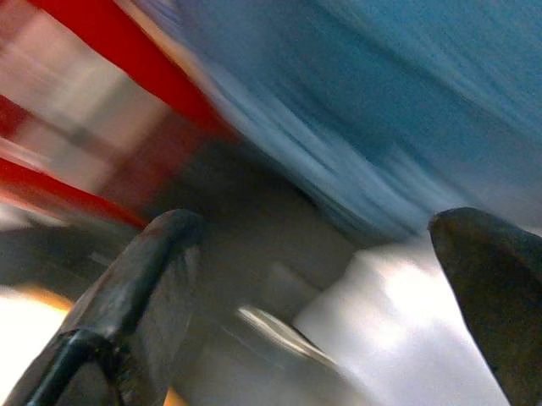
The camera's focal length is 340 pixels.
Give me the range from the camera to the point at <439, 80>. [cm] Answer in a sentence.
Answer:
The z-distance from the camera to the point at <439, 80> is 12.2 cm.
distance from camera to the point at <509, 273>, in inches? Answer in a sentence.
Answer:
From where the picture was taken, the point at <509, 273> is about 2.7 in away.
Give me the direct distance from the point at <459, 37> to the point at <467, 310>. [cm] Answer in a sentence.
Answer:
As the crow flies, the point at <459, 37> to the point at <467, 310> is 8.3 cm.
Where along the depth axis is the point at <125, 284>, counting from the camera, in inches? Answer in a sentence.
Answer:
In this image, the depth of the point at <125, 284> is roughly 2.4 in.
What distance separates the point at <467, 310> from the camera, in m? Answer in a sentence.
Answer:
Along the camera's viewing axis, the point at <467, 310> is 0.082 m out.
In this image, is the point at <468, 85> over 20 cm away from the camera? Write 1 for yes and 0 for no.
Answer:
0
